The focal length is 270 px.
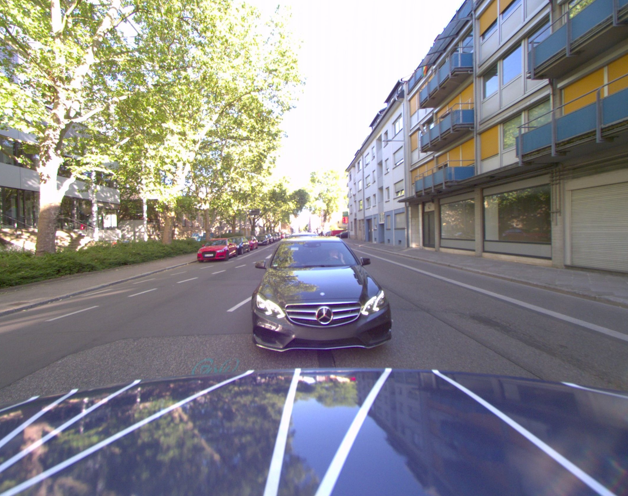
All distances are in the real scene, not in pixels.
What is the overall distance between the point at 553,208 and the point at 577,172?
1.24 meters

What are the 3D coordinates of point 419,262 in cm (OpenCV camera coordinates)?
(557, 74, 1475)

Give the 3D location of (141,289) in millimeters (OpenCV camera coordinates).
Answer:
(-5863, 1379, 8754)

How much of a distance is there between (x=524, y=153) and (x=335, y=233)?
2155 inches

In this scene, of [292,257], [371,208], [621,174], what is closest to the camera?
[292,257]

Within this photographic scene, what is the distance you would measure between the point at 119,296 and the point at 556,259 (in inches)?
558

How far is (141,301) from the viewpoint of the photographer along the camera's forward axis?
697cm

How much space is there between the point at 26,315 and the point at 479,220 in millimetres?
16881

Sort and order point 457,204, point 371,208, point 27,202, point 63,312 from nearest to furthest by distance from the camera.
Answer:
1. point 63,312
2. point 457,204
3. point 27,202
4. point 371,208

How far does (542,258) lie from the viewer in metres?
10.3

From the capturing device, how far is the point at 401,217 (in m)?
23.9

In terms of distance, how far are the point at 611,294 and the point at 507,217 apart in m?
12.3

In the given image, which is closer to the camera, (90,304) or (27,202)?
(90,304)

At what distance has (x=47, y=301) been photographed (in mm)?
7090

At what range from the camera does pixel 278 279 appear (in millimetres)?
4665

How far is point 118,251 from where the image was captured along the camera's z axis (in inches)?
554

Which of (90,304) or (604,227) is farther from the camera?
(604,227)

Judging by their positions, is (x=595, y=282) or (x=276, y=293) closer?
(x=276, y=293)

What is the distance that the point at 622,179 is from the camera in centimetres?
772

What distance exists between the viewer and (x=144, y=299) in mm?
7240

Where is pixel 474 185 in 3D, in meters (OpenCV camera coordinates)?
(7.38, -2.96, 12.77)

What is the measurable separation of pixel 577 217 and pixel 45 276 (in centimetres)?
1760

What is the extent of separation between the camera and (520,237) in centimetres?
1760
